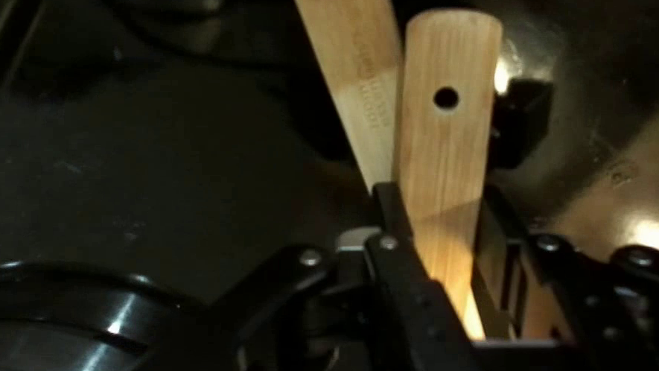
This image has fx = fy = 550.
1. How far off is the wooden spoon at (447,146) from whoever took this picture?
15.4 cm
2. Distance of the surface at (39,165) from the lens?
19.0 cm
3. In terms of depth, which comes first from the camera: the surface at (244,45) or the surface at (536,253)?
The surface at (536,253)
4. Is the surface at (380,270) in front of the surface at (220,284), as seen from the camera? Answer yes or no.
Yes
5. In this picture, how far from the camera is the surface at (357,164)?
18.4 cm
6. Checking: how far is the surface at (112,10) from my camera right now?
16.8 cm
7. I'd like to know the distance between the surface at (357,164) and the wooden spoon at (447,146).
3.9 cm
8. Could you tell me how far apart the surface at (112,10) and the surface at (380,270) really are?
11.8 cm
